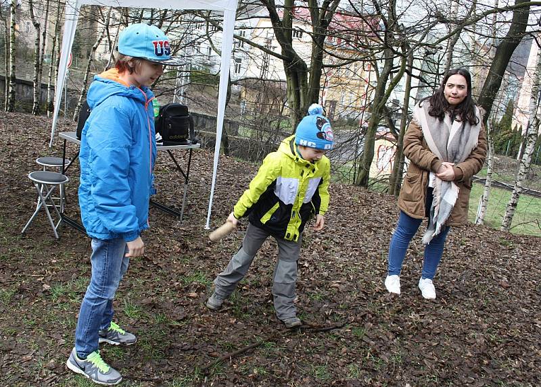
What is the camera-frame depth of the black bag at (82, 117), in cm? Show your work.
Edges: (87, 102), (77, 138)
Actual span across the view ≈ 32.9 cm
Apparent span = √((87 - 77)² + (138 - 102)²) = 37 px
Focal length ≈ 480 px
Depth = focal length · actual span / apparent span = 480 · 32.9 / 37 = 426.8 cm
